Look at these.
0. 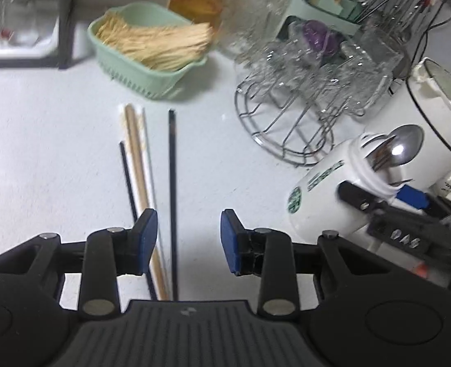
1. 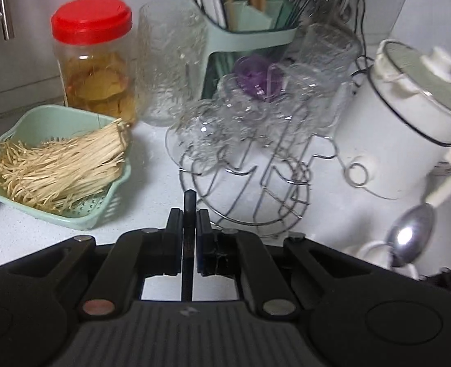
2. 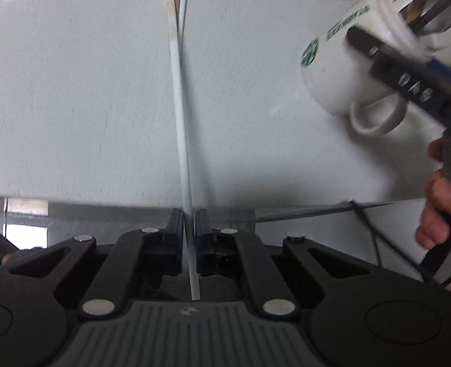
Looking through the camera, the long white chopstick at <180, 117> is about 21.6 cm away.
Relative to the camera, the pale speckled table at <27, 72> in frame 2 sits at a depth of 18.6 cm.
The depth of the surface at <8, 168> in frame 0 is 25.4 cm.
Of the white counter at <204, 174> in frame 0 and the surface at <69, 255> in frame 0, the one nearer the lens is the surface at <69, 255> in frame 0.
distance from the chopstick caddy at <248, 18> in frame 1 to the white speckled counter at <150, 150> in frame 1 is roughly 22.4 cm
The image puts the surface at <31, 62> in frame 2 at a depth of 18.8 cm.
